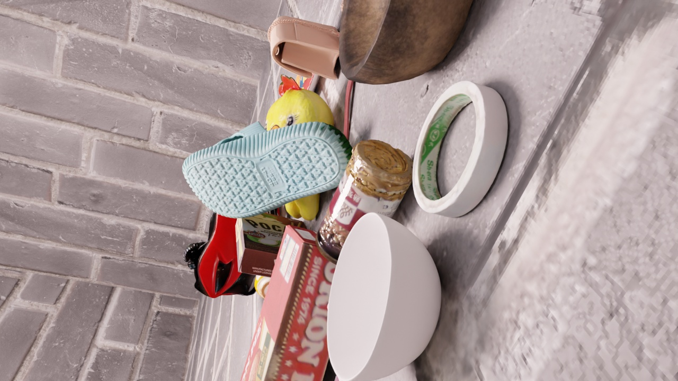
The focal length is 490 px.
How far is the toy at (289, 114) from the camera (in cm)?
71.1
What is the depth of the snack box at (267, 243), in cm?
67.7
